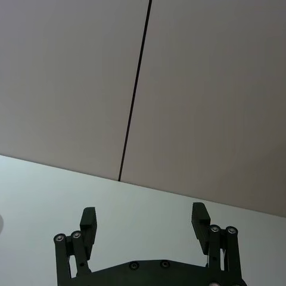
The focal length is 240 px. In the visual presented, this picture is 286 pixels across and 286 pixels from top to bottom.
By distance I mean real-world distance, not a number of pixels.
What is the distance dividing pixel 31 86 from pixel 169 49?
0.852 feet

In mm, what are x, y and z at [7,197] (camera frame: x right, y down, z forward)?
(-241, 98, 409)

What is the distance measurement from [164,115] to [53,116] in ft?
0.712

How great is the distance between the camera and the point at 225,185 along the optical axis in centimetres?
48.3

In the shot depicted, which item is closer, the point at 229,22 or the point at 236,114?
the point at 229,22

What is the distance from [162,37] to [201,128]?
171 mm

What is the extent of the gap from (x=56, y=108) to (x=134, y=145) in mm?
165

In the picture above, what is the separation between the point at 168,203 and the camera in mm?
478

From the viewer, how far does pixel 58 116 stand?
0.455 m

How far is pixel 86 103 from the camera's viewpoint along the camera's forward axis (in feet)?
1.429

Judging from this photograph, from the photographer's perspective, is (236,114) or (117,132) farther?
(117,132)

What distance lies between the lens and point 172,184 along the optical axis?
49.7 centimetres

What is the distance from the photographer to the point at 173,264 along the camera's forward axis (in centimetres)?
11.6

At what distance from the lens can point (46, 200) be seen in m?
0.422

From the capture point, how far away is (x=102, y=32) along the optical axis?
0.375 m

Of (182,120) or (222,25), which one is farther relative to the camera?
(182,120)

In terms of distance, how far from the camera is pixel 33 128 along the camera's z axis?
1.551 feet

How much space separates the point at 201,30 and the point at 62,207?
14.72 inches

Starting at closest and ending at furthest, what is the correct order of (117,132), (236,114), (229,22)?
(229,22)
(236,114)
(117,132)

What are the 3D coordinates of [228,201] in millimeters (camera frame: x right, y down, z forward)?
(182, 125, 501)

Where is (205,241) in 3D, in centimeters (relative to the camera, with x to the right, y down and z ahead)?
(4.1, 6.3, 15.1)

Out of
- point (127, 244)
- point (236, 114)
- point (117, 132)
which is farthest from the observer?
point (117, 132)

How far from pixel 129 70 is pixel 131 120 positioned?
0.092m
